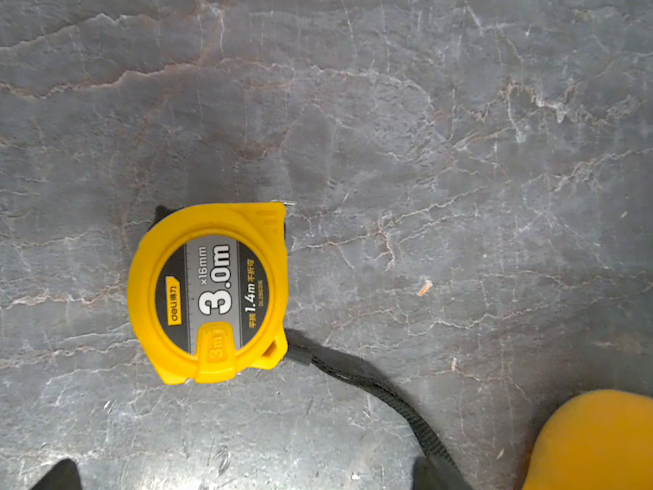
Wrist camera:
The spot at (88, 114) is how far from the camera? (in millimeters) 145 millimeters
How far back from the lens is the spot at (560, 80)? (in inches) 9.0 inches
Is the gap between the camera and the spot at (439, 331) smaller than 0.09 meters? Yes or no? No
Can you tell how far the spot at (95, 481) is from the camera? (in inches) 5.9 inches
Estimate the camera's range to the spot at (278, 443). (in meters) 0.180 meters
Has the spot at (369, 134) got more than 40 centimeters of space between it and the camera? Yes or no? No
